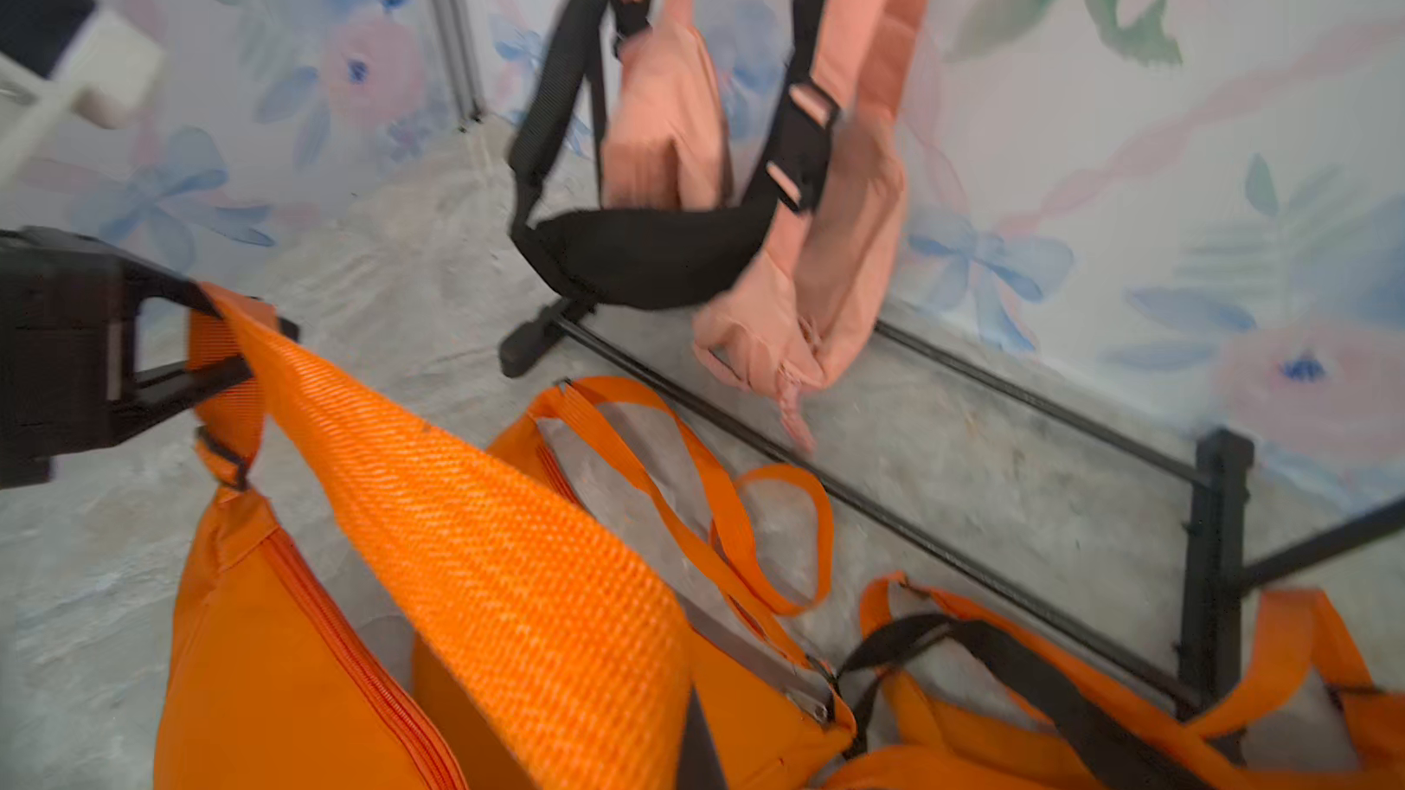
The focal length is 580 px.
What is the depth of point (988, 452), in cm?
53.7
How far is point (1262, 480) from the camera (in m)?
0.54
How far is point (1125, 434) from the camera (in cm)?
55.7
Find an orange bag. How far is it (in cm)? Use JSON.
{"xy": [773, 740], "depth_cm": 35.2}
